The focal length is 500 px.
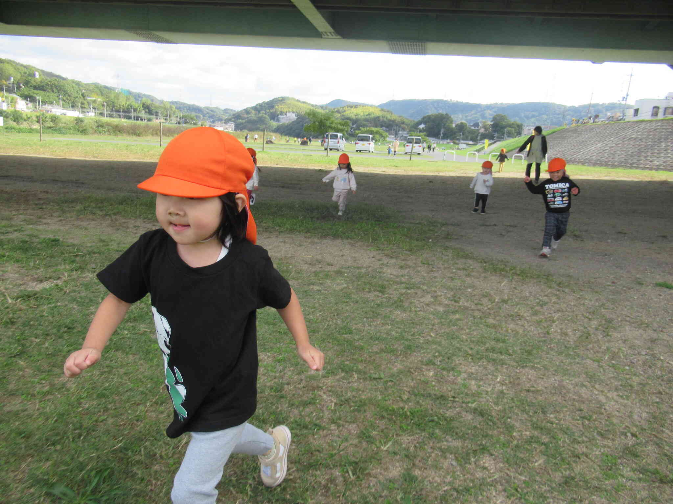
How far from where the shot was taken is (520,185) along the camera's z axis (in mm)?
19484

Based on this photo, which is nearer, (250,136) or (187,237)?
(187,237)

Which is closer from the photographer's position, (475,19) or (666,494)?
(666,494)

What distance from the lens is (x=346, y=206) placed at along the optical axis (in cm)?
1202

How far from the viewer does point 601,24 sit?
15.6m

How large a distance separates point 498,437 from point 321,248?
497 centimetres

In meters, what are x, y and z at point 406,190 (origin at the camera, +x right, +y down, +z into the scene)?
(2.31, -2.01, 16.28)

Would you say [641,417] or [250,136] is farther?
[250,136]

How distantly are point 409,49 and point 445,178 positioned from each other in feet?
18.4

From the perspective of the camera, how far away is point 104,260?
20.3ft

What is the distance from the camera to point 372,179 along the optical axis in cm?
1923

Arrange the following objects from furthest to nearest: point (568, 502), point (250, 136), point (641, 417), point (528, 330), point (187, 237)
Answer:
1. point (250, 136)
2. point (528, 330)
3. point (641, 417)
4. point (568, 502)
5. point (187, 237)

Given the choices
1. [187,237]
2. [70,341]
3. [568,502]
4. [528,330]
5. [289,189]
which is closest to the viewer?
[187,237]

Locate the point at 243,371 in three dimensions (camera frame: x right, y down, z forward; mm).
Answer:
(-362, 465, 1930)

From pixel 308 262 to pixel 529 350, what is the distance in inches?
132

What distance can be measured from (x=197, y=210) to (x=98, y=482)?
160 cm

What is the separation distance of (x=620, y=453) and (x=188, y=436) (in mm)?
2535

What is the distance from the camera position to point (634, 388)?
12.3 ft

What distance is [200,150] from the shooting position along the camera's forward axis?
5.57ft

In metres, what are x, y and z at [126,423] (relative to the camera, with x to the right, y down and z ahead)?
(-1.24, 1.02, 2.94)

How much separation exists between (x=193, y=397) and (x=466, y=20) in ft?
56.2

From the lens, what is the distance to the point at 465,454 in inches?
112

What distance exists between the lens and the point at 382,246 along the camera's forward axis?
8008 mm
